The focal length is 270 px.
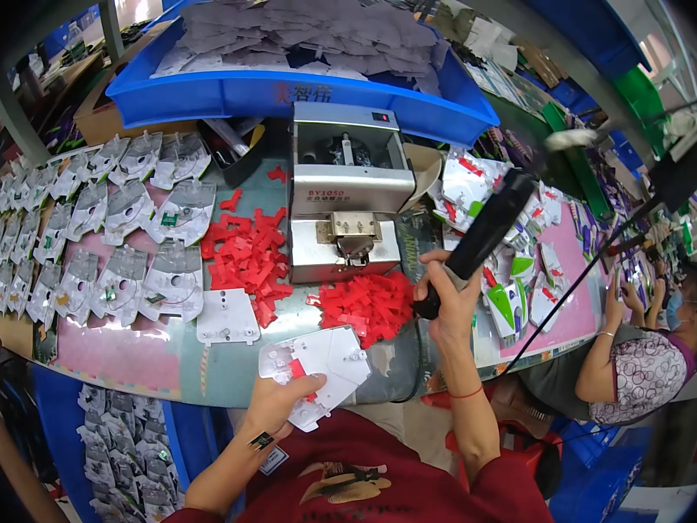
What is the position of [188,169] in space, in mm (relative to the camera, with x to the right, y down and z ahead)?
(-250, -145, 348)

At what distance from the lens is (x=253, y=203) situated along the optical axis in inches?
14.29

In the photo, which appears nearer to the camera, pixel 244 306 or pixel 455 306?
pixel 455 306

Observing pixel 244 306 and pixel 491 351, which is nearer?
pixel 244 306

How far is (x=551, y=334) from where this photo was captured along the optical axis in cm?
42.0

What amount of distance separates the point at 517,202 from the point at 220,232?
353mm

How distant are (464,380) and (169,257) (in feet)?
1.37

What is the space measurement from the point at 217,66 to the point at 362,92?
0.21 meters

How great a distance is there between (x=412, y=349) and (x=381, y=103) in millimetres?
330

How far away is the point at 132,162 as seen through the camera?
31.8cm

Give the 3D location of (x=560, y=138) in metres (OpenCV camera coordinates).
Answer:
(0.192, -0.116, 0.168)

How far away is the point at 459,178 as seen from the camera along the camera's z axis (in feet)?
1.28

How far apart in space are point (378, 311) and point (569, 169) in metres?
0.95

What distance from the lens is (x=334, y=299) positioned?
328 mm

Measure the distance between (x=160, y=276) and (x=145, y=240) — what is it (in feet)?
0.21

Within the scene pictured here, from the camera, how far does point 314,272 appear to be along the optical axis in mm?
342

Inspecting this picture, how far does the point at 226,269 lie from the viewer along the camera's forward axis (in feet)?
1.02

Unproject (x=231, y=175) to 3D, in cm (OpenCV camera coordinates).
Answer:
(-16.3, -12.0, 33.6)

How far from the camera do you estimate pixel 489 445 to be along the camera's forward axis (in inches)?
10.82

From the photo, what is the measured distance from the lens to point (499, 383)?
641 mm
